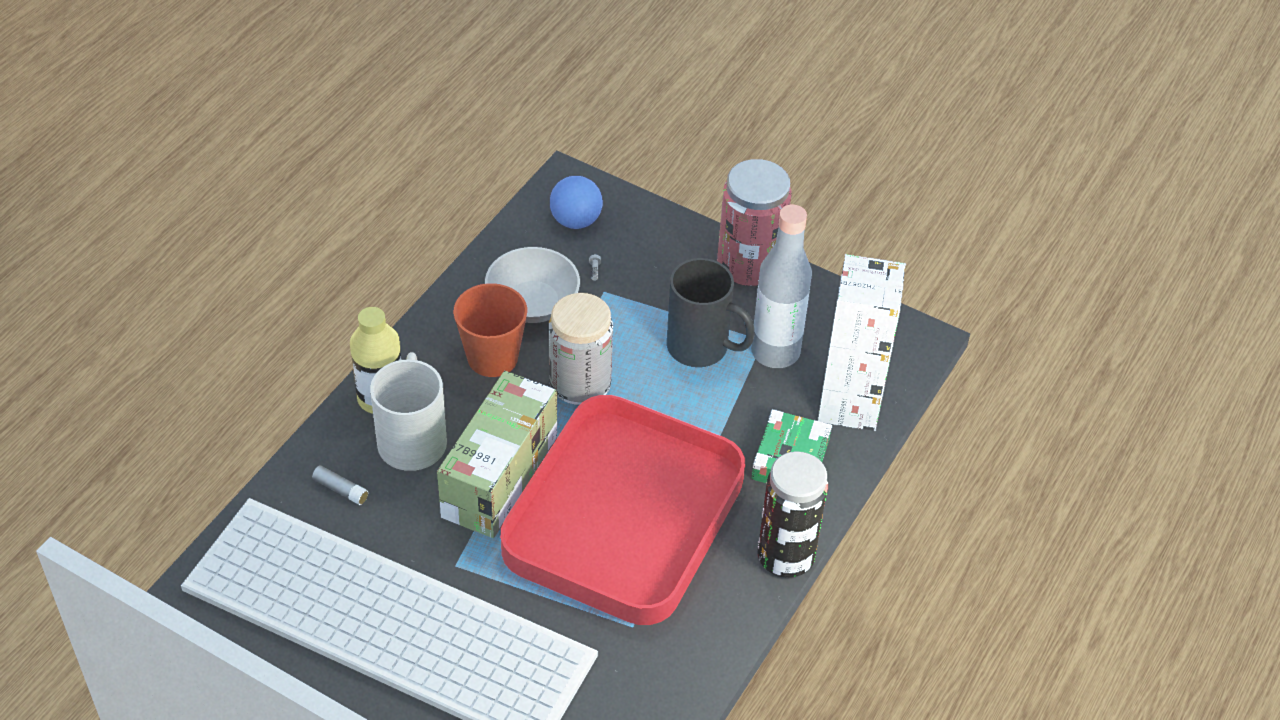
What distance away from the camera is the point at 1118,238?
342.7 centimetres

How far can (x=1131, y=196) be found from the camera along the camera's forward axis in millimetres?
3499

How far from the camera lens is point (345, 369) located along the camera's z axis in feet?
10.410

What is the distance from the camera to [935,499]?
3033 millimetres

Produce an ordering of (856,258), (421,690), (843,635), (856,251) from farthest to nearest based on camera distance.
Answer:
(856,251)
(843,635)
(856,258)
(421,690)

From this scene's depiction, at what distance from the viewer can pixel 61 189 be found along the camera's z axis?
3430 millimetres

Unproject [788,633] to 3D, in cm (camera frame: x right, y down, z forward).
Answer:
(22.6, 41.7, 286.1)

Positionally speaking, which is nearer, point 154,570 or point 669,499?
point 669,499

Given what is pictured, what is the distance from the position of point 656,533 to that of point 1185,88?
2.068 m

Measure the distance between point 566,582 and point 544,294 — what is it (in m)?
0.439

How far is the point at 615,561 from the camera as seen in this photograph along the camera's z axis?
2055 millimetres

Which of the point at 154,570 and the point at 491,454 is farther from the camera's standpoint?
the point at 154,570

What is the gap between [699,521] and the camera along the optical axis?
6.867 feet

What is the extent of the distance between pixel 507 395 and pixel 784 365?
35.5 cm

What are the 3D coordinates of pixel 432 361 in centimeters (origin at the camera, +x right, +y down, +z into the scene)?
(-24.7, 0.2, 223.7)

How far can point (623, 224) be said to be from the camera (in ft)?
7.853

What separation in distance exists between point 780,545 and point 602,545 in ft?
0.664
